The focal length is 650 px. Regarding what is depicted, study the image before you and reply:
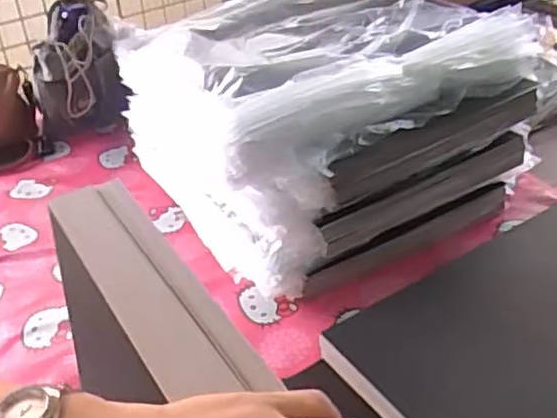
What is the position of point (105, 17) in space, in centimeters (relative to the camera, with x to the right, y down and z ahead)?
(-35.3, -39.1, 130.2)

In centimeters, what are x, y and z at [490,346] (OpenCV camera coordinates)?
(25.1, 16.3, 79.9)

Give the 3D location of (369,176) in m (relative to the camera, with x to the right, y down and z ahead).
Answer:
(0.116, -0.042, 0.841)

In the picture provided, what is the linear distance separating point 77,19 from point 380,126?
699 mm

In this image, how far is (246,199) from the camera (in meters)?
0.849

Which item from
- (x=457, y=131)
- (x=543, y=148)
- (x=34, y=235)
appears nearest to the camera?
(x=457, y=131)

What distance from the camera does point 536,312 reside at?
804 millimetres

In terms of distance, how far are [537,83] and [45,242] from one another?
79.4 cm

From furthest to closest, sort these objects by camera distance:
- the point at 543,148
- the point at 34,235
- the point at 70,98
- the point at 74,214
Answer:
the point at 543,148 → the point at 70,98 → the point at 34,235 → the point at 74,214

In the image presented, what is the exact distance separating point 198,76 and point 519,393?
1.878 ft

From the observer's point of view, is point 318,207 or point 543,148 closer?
point 318,207

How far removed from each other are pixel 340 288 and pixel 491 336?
0.211m

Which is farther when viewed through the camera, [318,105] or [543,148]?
[543,148]

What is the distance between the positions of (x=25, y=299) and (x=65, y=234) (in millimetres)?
539

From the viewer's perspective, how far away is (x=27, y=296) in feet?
3.100

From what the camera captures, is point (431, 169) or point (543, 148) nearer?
point (431, 169)

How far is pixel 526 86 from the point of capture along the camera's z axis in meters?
0.961

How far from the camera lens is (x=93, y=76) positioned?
4.190 ft

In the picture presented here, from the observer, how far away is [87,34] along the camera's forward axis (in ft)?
4.029

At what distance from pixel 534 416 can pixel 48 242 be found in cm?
73.6

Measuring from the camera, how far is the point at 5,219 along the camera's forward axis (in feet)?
3.637

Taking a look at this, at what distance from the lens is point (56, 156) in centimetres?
129.2

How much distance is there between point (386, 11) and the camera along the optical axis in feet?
3.531
